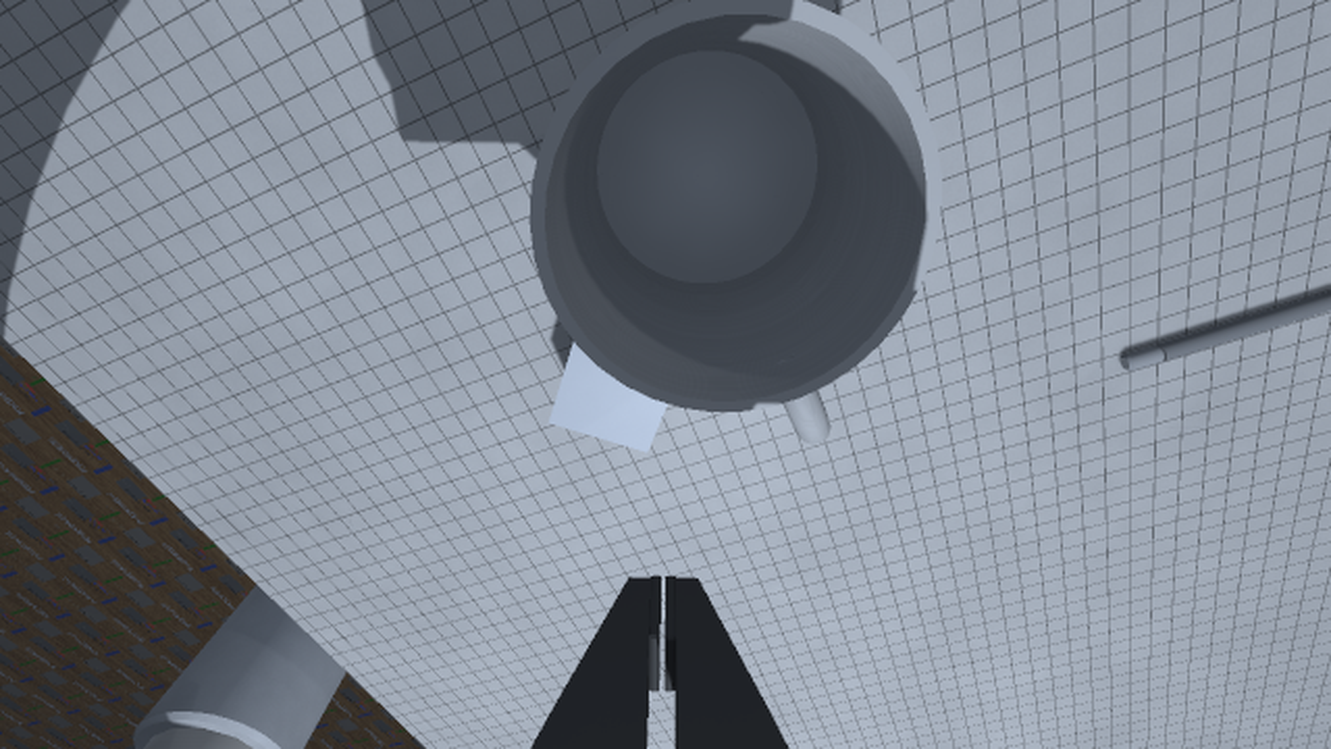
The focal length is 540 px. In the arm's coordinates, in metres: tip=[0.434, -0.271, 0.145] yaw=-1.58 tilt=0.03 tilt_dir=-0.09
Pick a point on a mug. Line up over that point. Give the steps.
Mug: pixel (737, 204)
Where the gripper would land: (665, 400)
Offset right in the image ~ 0.023 m
Offset up in the image ~ 0.061 m
Image right, in the arm's axes = (cos(yaw), sin(yaw)) = (cos(-1.58), sin(-1.58)) = (-0.009, -1.000)
Image up, in the arm's axes = (-sin(yaw), cos(yaw)) = (1.000, -0.009)
Move = offset right * image right + offset up * image up = 0.023 * (-0.009, -1.000) + 0.061 * (1.000, -0.009) = (0.061, -0.024) m
New position = tip + move = (0.434, -0.271) + (0.061, -0.024) = (0.495, -0.295) m
Length of the move = sqrt(0.061**2 + (-0.024)**2) = 0.066 m
Lined up to begin with (within 0.02 m)? 0.066 >= 0.02, so no
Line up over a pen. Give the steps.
Pen: pixel (1228, 331)
Where the gripper would land: (665, 400)
Offset right in the image ~ 0.219 m
Offset up in the image ~ 0.017 m
Image right, in the arm's axes = (cos(yaw), sin(yaw)) = (cos(-1.58), sin(-1.58)) = (-0.009, -1.000)
Image up, in the arm's axes = (-sin(yaw), cos(yaw)) = (1.000, -0.009)
Move = offset right * image right + offset up * image up = 0.219 * (-0.009, -1.000) + 0.017 * (1.000, -0.009) = (0.015, -0.219) m
New position = tip + move = (0.434, -0.271) + (0.015, -0.219) = (0.449, -0.490) m
Length of the move = sqrt(0.015**2 + (-0.219)**2) = 0.220 m
Lined up to begin with (within 0.02 m)? 0.220 >= 0.02, so no
